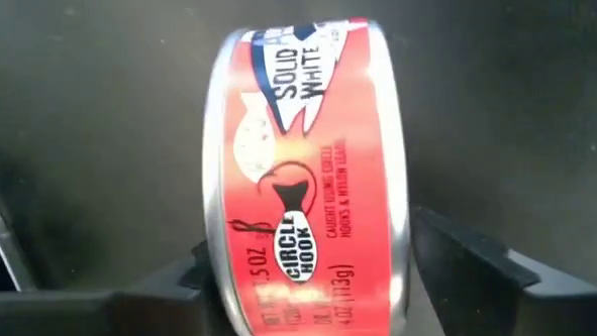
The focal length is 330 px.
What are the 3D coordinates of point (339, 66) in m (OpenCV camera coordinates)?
(0.009, -0.022, 0.069)

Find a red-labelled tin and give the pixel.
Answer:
[306, 165]

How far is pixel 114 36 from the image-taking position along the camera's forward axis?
155 mm

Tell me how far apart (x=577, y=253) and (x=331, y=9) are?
141 millimetres

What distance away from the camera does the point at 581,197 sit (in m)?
0.123

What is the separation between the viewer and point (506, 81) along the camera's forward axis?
12.5 cm

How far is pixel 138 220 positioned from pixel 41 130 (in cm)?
6.7

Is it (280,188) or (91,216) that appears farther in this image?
(91,216)

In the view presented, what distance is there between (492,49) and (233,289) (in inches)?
5.07

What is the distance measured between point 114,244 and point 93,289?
0.087 feet

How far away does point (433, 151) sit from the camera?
0.132 metres

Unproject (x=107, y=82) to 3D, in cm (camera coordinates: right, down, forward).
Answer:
(-9.0, -4.1, 15.7)

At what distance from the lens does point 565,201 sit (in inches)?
4.89

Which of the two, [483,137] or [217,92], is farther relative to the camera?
[483,137]

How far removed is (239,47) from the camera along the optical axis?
0.249 feet

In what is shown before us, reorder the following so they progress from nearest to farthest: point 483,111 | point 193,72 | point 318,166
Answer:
point 318,166 → point 483,111 → point 193,72

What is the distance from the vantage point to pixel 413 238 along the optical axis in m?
0.101

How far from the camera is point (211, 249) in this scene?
0.232 ft
